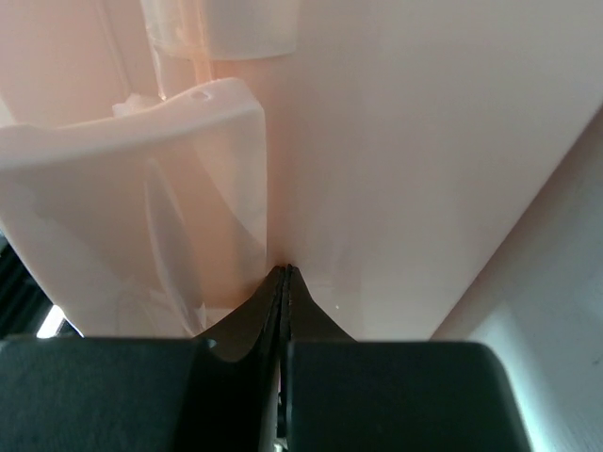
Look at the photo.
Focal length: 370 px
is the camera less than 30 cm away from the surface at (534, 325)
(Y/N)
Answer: Y
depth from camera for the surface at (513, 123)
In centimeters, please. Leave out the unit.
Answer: 12.3
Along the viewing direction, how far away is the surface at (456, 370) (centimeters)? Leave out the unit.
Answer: 3.2
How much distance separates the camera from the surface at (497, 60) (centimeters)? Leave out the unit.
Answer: 10.7
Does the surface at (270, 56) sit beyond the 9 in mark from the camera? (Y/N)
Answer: N
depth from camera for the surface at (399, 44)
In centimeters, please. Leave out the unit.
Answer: 10.4
